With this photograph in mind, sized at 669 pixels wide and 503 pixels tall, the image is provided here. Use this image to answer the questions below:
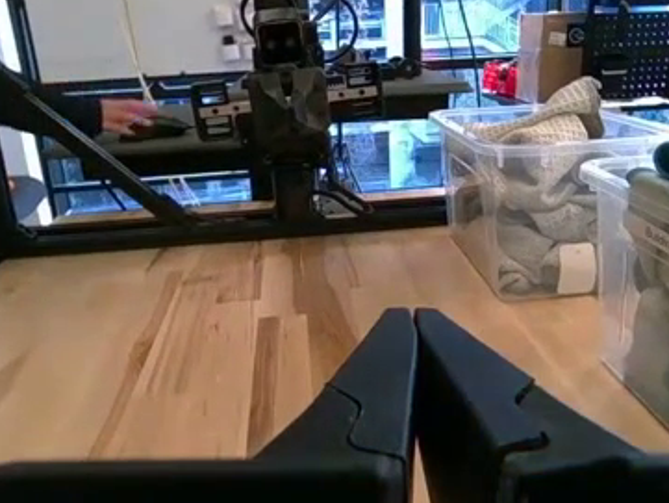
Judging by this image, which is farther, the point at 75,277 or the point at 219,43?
the point at 219,43

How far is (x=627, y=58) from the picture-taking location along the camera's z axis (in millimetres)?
2260

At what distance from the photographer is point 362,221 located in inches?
30.37

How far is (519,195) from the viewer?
1.714ft

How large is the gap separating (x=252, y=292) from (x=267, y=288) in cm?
1.6

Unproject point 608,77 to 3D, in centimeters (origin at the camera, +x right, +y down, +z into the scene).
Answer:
(105.1, -66.6, 223.4)

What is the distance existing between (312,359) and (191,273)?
24.2cm

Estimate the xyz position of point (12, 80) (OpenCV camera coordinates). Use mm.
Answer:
(-354, -188, 667)

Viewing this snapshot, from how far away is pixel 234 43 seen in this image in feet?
10.184

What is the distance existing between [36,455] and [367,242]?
44.2 cm

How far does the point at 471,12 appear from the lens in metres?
3.593

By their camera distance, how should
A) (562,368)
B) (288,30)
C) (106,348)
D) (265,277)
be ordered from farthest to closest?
(265,277) > (288,30) > (106,348) > (562,368)

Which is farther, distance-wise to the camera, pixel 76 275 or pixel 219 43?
pixel 219 43

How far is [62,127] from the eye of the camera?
0.697 metres

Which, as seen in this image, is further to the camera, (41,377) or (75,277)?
(75,277)

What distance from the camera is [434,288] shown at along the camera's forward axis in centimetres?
59.6

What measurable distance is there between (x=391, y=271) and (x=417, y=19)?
0.918m

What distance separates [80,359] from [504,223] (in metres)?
0.383

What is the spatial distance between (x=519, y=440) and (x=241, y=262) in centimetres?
64.4

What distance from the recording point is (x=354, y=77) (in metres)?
0.586

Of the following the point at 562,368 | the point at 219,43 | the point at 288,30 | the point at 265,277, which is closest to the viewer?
the point at 562,368

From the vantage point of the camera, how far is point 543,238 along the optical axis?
0.546m

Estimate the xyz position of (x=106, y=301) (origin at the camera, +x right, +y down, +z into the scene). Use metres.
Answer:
(-0.227, 0.050, 0.612)
